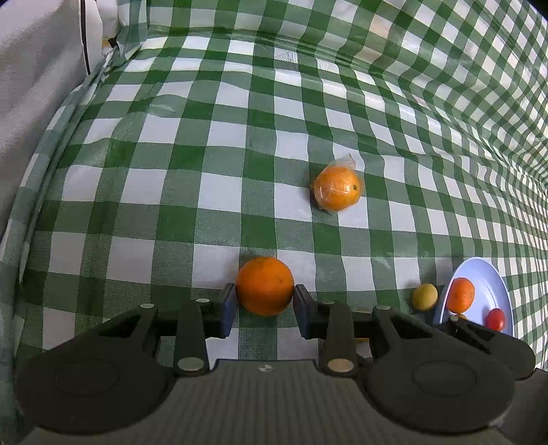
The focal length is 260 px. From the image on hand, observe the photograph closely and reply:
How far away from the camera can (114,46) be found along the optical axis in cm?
21.1

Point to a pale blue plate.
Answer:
[493,284]

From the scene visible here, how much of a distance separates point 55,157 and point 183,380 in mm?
217

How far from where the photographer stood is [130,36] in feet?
0.68

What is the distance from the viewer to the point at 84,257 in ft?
0.48

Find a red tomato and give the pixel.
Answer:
[496, 319]

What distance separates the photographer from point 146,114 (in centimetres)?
20.1

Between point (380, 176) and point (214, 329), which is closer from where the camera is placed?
point (214, 329)

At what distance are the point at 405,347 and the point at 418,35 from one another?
43.3 cm

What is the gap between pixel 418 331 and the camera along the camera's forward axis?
7.1cm

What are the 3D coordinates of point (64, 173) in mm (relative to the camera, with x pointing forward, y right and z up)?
(161, -174, 47)

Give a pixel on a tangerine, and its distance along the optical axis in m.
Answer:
(461, 294), 0.193 m

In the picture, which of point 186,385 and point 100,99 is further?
point 100,99

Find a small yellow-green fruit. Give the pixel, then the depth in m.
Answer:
(425, 297), 0.199 m

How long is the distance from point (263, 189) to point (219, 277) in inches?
3.17

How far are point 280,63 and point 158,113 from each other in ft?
0.59

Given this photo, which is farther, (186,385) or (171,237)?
(171,237)

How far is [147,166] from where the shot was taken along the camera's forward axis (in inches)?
7.26

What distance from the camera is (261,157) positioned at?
0.21m

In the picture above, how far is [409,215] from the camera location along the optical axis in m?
0.24

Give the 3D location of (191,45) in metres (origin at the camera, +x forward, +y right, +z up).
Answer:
(0.261, -0.101, 0.243)

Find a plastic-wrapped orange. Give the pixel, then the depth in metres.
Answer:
[337, 188], 0.192 metres
